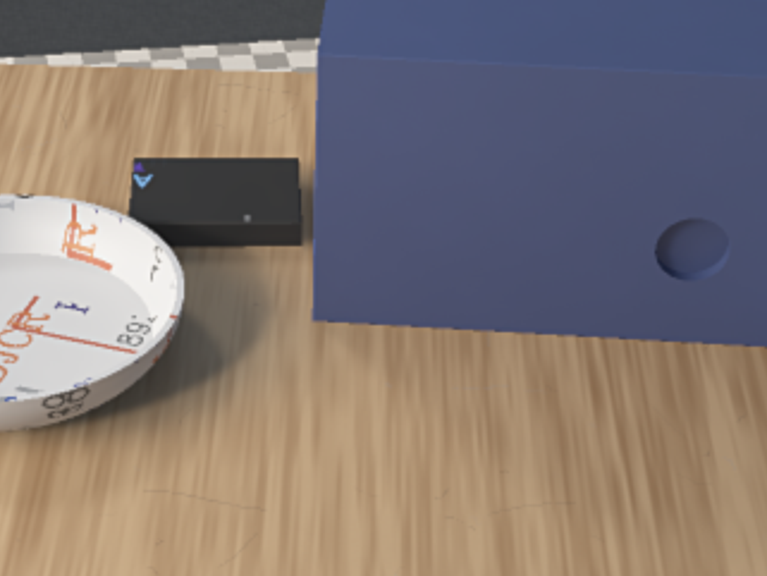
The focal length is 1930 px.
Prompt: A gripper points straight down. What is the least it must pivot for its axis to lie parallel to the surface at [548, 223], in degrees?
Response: approximately 0 degrees

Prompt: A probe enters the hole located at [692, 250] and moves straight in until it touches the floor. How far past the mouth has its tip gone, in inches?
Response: approximately 0.2 inches

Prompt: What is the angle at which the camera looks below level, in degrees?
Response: approximately 34 degrees

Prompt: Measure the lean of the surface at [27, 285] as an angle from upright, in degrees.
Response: approximately 90 degrees

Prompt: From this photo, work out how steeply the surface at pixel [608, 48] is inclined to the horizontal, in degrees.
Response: approximately 0 degrees

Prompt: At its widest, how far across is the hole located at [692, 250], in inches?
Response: approximately 0.9 inches

